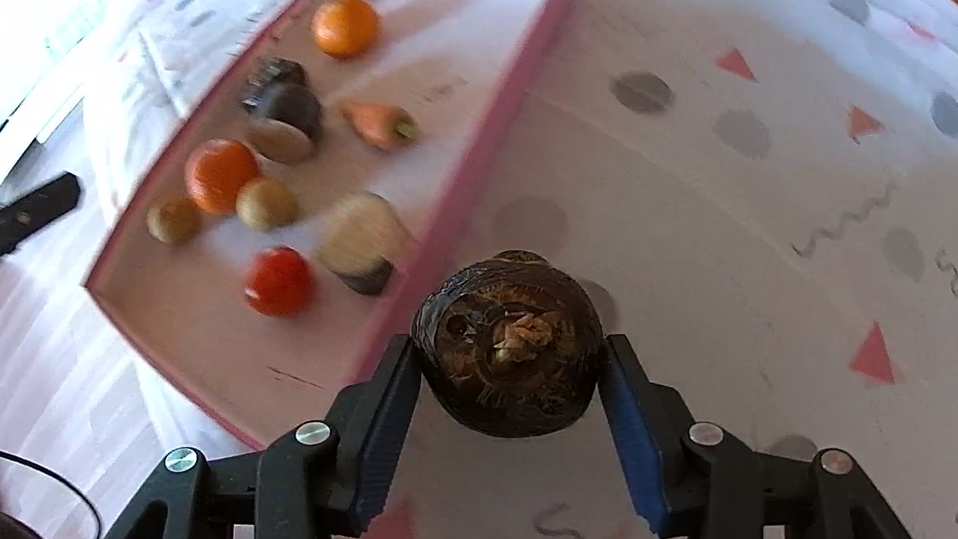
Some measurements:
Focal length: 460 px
Q1. From the camera's view, which side of the big orange @ column 219, row 167 faces away from the round dark brown fruit @ column 507, row 335, left or right, so a sideways reach there won't hit the round dark brown fruit @ column 507, row 335?
A1. Left.

Q2. If a loop walks image rows from top to bottom, which of the round dark brown fruit @ column 507, row 335 or the big orange @ column 219, row 167 does it hit last?
A2. The round dark brown fruit.

Q3. Suppose a depth sensor's output is colored so far things are bright and near things are dark. Which of the big orange @ column 219, row 167 or the round dark brown fruit @ column 507, row 335 shows up brighter?
A3. The big orange.

Q4. If you traced a finger across the picture starting from its left side, would it hit the round dark brown fruit @ column 507, row 335 after the big orange @ column 219, row 167?
A4. Yes.

Q5. Tearing strips off a print of this image starting at its bottom, which of the round dark brown fruit @ column 507, row 335 or the big orange @ column 219, row 167 is torn away first?
A5. The round dark brown fruit.

